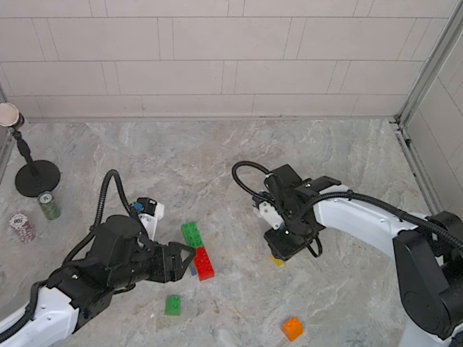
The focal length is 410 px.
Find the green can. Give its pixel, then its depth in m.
(48, 202), 0.952 m
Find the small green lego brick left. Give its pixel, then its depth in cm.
(172, 306), 84.8 cm
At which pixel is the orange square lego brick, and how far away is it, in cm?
(294, 329), 82.3 cm
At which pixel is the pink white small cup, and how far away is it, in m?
(25, 231), 0.920 m
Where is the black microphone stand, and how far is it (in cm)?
(37, 179), 104.8 cm
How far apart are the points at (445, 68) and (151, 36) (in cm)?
76.0
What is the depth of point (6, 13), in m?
0.989
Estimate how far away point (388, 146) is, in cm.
115.7
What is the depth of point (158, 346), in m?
0.818
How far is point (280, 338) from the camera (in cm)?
82.6
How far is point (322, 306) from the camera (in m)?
0.868
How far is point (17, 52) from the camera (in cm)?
106.7
